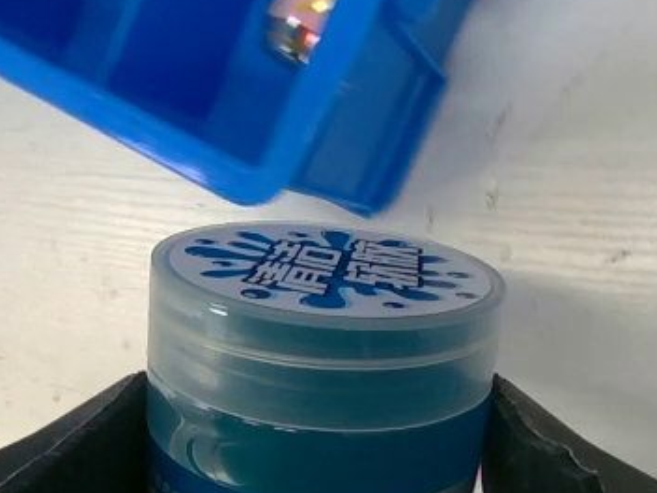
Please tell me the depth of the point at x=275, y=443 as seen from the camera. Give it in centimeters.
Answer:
10.4 cm
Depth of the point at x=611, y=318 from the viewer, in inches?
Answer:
9.1 in
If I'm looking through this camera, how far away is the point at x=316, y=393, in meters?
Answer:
0.102 m
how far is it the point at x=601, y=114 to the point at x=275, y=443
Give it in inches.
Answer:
7.1 in
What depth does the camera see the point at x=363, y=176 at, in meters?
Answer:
0.243 m
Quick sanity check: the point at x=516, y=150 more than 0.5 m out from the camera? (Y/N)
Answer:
N
